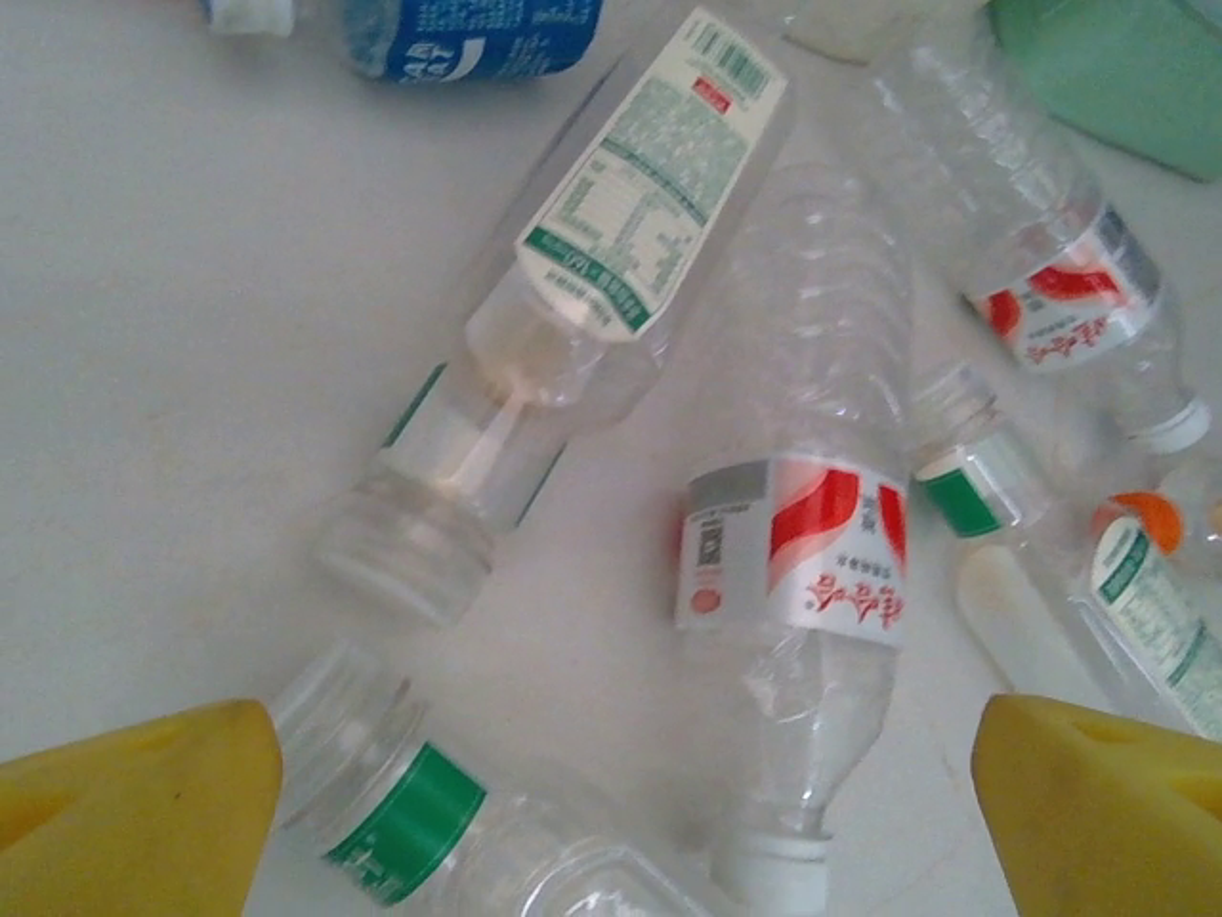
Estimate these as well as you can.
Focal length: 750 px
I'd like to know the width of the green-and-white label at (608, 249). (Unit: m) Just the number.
0.038
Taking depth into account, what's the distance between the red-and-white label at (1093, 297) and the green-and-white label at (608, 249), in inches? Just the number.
9.0
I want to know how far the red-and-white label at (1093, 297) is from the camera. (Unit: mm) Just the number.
306
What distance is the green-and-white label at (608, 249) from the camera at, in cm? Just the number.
19.2
